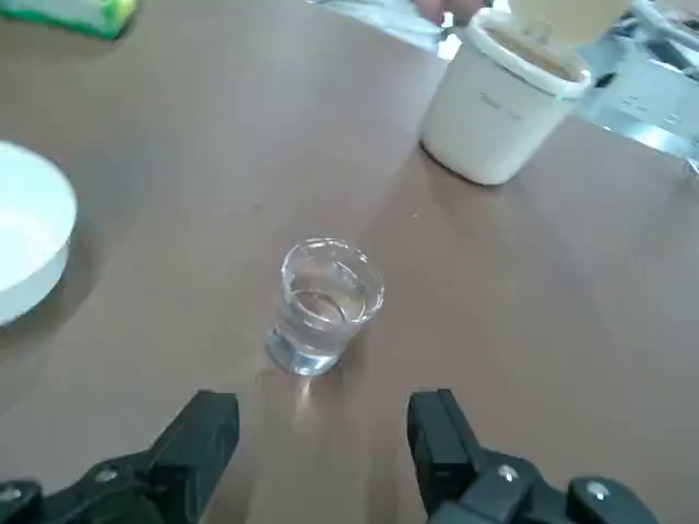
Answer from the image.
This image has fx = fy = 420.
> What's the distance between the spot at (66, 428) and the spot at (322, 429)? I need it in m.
0.133
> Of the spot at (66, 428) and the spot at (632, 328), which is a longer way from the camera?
spot at (632, 328)
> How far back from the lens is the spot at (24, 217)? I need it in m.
0.246
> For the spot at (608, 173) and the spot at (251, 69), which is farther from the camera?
spot at (608, 173)
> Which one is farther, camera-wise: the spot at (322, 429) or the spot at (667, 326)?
spot at (667, 326)
